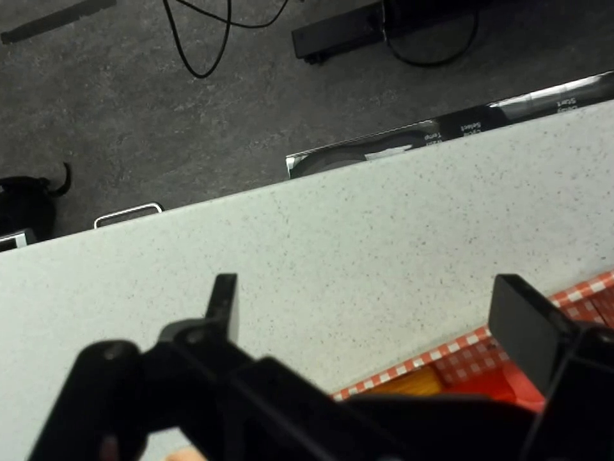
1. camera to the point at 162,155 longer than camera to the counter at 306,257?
Yes.
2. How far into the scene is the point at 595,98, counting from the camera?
~35.6 centimeters.
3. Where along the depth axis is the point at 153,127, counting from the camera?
~141.9 centimeters.
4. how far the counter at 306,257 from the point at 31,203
~142.1 centimeters.
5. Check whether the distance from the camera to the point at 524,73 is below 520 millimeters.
No.
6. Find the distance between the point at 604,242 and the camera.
~32.2 centimeters.
